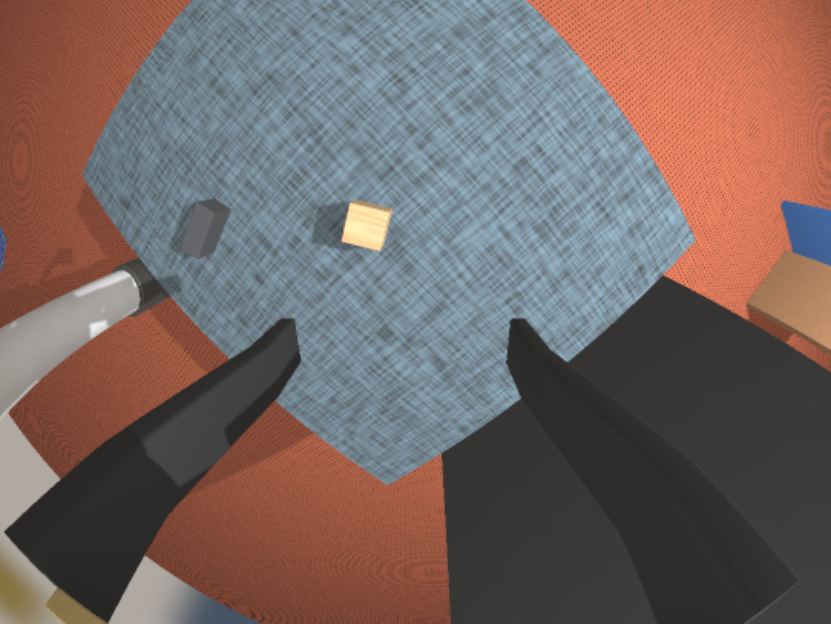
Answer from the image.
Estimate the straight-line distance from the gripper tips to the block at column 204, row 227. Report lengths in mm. 372
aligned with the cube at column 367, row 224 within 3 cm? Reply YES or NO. NO.
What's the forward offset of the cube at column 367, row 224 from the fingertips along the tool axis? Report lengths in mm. 260
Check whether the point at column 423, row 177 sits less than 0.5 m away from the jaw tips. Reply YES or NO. YES.
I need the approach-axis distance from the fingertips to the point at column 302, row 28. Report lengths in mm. 303
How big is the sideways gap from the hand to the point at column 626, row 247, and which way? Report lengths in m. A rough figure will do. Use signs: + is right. 0.29
